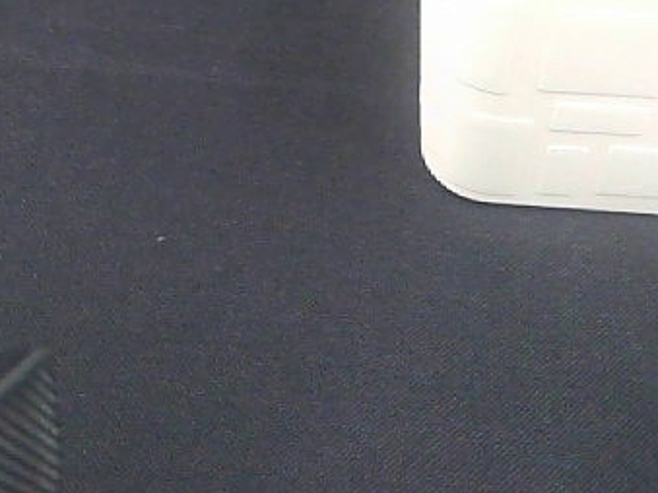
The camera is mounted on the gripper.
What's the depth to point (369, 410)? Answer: 38.1cm
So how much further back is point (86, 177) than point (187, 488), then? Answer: 7.8cm
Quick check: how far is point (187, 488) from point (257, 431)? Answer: 3.2cm
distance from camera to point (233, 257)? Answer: 42.1cm
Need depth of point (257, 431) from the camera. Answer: 37.8cm
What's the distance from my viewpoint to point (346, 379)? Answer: 38.8cm
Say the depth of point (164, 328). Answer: 40.2cm
